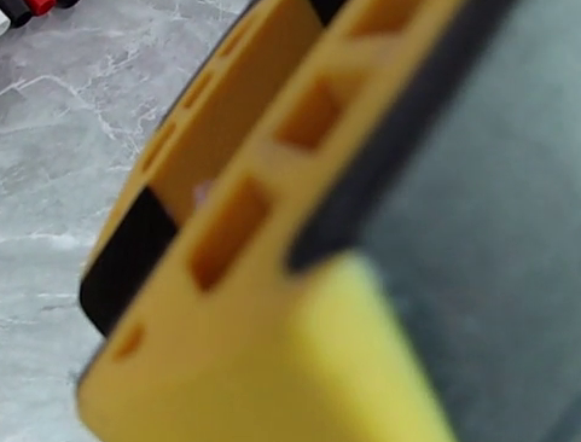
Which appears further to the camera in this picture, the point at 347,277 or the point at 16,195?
the point at 16,195

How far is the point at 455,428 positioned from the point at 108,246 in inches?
2.26

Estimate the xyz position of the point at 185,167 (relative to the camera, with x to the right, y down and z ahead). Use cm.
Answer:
(-1.5, -0.8, 7.3)

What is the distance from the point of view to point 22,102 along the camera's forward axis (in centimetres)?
25.5

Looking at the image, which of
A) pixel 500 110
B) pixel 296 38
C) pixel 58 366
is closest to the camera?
pixel 500 110

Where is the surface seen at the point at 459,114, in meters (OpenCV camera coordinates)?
(0.009, -0.005, 0.024)

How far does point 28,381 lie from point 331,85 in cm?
23.1

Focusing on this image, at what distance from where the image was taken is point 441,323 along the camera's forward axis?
2.7 centimetres

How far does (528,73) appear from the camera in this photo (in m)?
0.03

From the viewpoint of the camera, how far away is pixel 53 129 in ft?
0.87

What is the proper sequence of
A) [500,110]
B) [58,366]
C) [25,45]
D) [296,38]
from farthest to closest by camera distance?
[25,45]
[58,366]
[296,38]
[500,110]

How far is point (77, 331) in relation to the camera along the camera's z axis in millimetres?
237

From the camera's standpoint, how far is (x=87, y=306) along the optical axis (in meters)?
0.07

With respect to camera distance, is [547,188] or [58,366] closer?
[547,188]

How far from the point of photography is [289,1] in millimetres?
76

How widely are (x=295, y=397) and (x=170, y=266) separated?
0.74 inches

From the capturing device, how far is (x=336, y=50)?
0.132 ft

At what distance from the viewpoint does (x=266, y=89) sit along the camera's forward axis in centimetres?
7.5

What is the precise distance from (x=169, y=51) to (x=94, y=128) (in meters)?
0.09

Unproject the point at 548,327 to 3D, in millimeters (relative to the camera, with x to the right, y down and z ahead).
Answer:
(18, 7, 31)

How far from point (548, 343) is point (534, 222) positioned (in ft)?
0.03

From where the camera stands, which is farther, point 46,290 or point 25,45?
point 25,45
